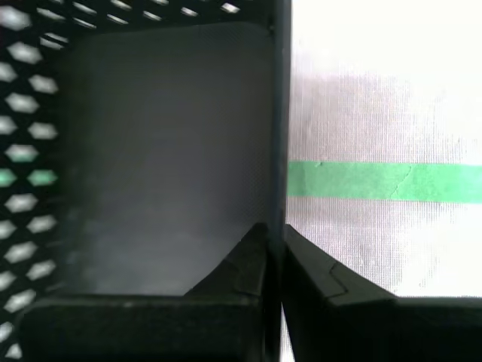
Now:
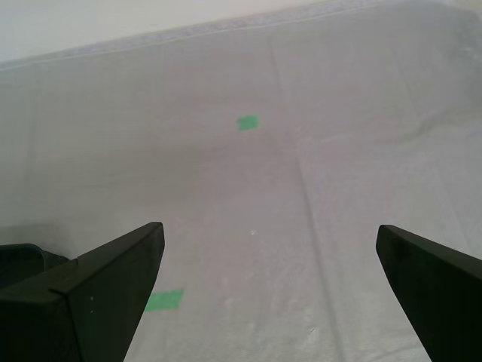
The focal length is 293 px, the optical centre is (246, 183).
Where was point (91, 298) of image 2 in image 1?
on the gripper
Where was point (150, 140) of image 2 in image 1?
out of view
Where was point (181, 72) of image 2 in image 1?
out of view
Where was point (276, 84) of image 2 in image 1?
out of view
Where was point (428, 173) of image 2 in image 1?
out of view
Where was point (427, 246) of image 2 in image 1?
on the gripper
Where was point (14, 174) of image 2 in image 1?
out of view
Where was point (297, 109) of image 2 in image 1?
out of view
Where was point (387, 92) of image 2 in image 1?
out of view
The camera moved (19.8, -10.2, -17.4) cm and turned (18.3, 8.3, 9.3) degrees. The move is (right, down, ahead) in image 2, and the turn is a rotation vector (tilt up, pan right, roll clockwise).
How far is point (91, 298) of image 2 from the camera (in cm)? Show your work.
Same point in image 1: it moves with the camera, so can't triangulate
Estimated depth ≈ 6.4 cm
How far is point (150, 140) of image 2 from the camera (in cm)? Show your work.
Same point in image 1: out of view, so can't triangulate
Estimated depth ≈ 39.8 cm
